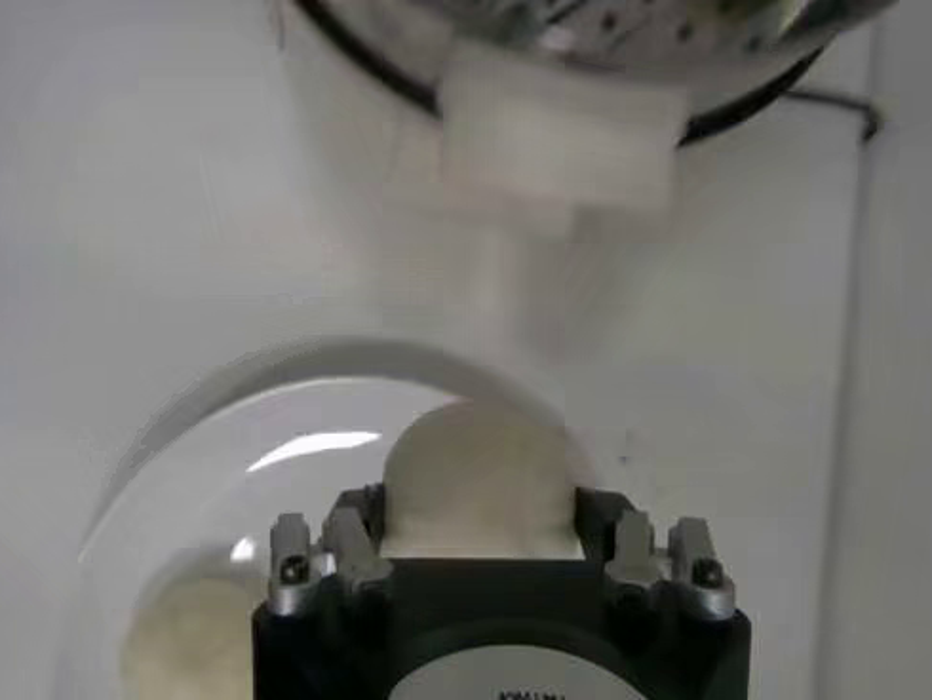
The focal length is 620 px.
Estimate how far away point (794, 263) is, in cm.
43.9
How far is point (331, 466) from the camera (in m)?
0.373
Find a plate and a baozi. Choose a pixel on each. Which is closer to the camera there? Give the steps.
Plate: pixel (217, 459), depth ≈ 35.6 cm
Baozi: pixel (480, 482), depth ≈ 20.8 cm
Depths: 20.8 < 35.6
Answer: baozi
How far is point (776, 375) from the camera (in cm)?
43.0
